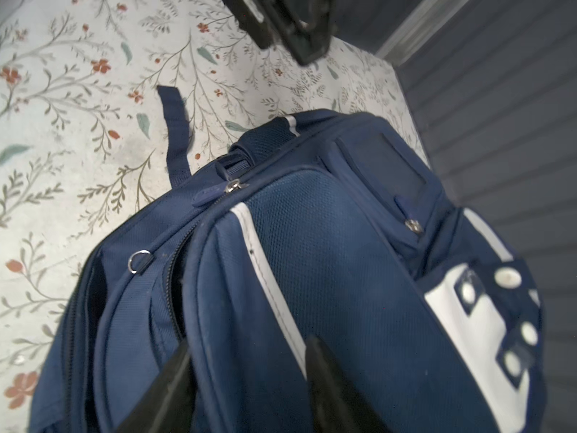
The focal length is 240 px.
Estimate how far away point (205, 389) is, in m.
0.08
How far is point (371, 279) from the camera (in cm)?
16.2
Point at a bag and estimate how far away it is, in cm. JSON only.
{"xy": [313, 236], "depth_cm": 15.5}
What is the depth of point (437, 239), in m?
0.22
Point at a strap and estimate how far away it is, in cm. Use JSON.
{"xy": [174, 109], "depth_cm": 28.4}
